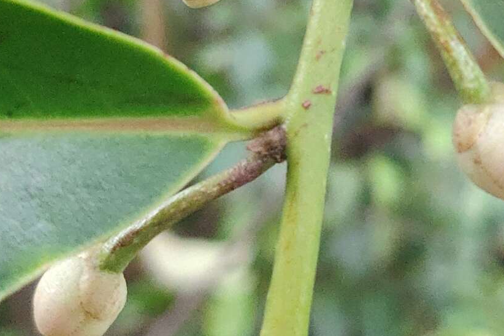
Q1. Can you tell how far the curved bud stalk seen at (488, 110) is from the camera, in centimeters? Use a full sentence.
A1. The curved bud stalk seen at (488, 110) is at a depth of 9.5 centimeters.

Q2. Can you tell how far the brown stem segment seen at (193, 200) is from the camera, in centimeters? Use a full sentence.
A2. The brown stem segment seen at (193, 200) is at a depth of 8.8 centimeters.

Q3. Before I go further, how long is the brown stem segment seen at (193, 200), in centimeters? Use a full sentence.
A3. The longest measurement of the brown stem segment seen at (193, 200) is around 1.5 centimeters.

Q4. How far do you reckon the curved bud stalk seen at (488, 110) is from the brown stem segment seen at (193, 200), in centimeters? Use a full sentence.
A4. In the real scene, the curved bud stalk seen at (488, 110) and the brown stem segment seen at (193, 200) are separated by 2.1 centimeters, point to point.

